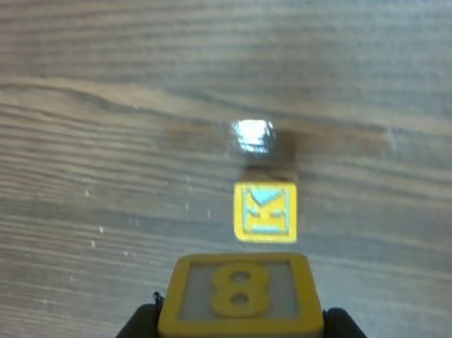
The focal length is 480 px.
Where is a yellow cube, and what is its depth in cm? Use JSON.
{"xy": [264, 200], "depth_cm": 23.3}
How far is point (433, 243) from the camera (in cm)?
25.8
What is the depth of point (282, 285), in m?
0.09
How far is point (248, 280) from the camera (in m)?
0.09
